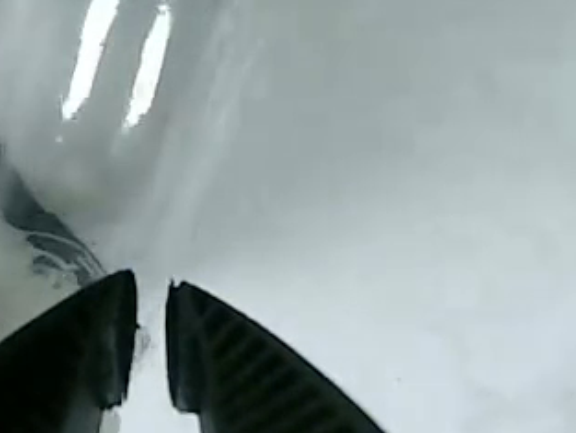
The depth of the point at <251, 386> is 4.4 in.
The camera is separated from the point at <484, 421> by 7.6 in.
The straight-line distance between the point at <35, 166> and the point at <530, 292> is 4.1 in.
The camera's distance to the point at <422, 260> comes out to 6.7 in.
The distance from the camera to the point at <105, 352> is 4.8 in.
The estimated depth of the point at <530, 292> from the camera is 6.8 in.
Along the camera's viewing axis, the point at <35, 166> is 6.8 in out.
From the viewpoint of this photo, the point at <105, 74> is 6.3 in away.
